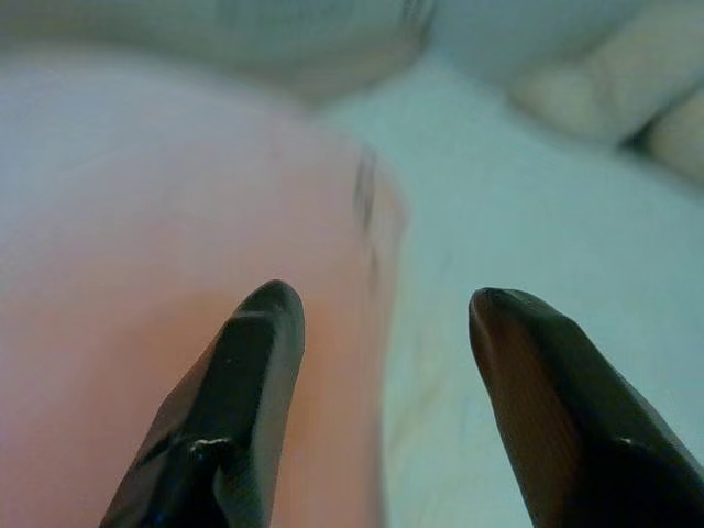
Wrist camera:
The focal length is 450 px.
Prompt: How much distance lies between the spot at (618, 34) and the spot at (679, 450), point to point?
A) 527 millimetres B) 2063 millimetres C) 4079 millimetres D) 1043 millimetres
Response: D)

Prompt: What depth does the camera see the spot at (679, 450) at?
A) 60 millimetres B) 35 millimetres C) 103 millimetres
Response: A)

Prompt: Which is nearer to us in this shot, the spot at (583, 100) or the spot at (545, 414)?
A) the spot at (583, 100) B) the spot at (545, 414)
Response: B)

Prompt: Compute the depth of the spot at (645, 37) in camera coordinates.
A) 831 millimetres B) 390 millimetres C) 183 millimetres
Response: A)

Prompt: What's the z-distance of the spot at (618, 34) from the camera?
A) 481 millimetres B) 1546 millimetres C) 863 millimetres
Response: C)

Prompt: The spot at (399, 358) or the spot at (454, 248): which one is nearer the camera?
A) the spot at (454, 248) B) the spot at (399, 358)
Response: B)

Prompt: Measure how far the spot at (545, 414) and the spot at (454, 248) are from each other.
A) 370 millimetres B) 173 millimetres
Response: A)

